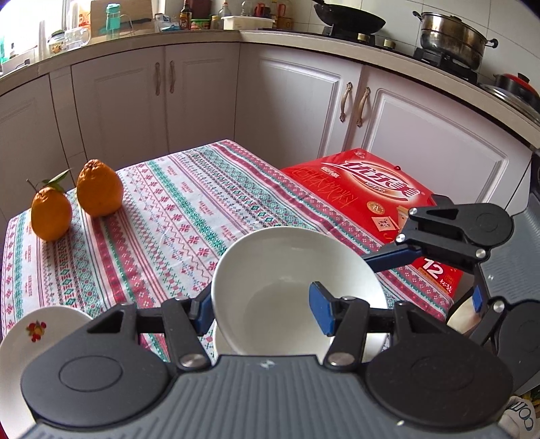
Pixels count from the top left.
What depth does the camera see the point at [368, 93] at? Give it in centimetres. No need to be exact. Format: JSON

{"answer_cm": 68}

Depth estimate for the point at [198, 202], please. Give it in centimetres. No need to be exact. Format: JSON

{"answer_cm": 40}

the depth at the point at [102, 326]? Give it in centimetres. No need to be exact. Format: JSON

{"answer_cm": 7}

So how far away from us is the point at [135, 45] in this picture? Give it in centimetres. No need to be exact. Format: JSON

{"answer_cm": 64}

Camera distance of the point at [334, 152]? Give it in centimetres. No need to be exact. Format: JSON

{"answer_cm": 87}

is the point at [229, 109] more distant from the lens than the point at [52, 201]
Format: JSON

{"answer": true}

